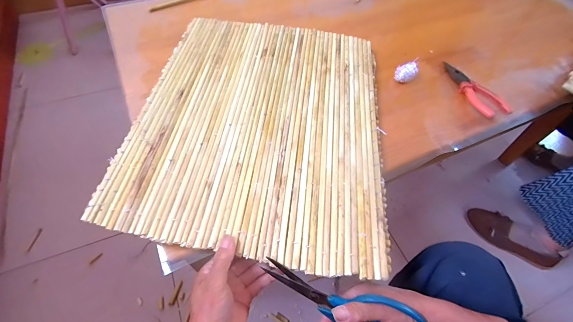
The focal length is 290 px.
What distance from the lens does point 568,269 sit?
0.741 m

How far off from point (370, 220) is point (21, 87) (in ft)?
3.978

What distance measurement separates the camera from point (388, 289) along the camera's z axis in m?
0.322

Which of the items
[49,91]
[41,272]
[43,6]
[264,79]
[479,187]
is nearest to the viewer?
[264,79]

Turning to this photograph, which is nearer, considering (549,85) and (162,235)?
(162,235)

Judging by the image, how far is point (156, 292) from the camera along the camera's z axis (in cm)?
70.9

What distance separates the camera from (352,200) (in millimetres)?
378

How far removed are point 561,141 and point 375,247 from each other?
958mm

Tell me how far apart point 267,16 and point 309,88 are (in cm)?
27.0

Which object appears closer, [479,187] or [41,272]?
[41,272]

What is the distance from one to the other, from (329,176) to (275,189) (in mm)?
78

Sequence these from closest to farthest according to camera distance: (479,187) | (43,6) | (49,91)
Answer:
1. (479,187)
2. (49,91)
3. (43,6)

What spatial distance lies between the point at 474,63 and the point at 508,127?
14.5 cm

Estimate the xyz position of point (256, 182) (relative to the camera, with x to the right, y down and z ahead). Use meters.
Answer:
(-0.041, 0.028, 0.383)

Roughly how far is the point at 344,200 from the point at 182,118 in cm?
26.4

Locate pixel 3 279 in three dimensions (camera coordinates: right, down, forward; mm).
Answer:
(-682, 286, 688)

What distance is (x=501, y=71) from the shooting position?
555 millimetres

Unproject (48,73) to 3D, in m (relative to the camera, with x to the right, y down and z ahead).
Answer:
(-0.849, -0.310, 1.021)

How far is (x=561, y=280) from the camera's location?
0.749 m

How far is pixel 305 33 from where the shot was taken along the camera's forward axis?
55.2 cm

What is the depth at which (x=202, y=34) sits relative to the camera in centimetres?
53.4

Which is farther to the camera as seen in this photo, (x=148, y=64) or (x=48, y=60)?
(x=48, y=60)

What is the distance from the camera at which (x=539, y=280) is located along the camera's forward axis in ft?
2.523
